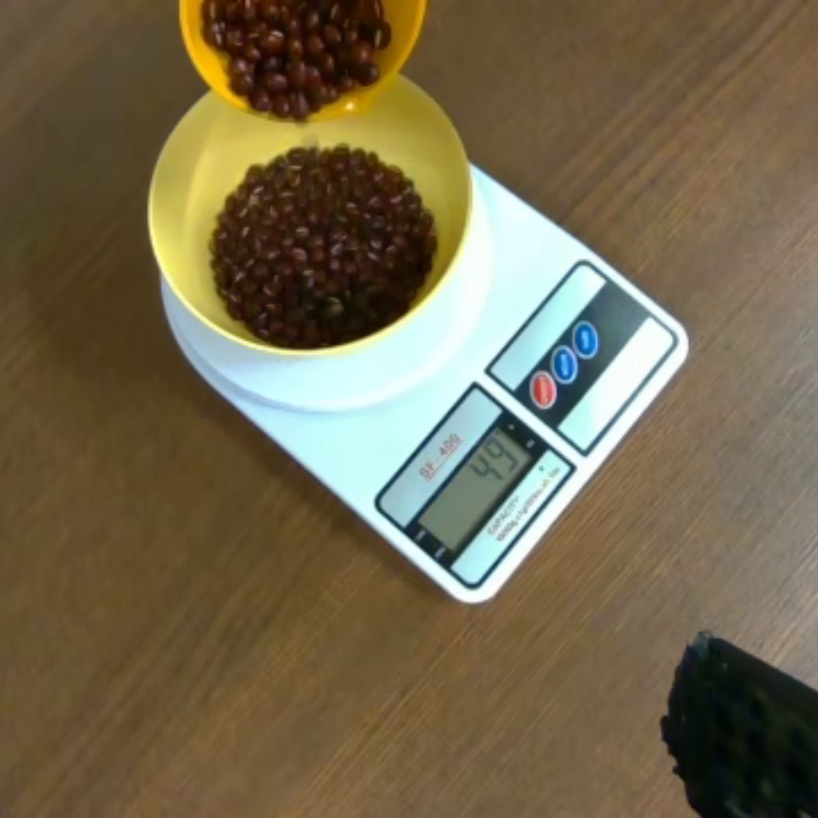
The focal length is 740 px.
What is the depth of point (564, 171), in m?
0.356
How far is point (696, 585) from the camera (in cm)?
30.9
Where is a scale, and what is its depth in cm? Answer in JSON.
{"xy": [460, 423], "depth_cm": 31.1}
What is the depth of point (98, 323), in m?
0.358
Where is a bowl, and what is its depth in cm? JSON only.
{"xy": [228, 139], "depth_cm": 29.9}
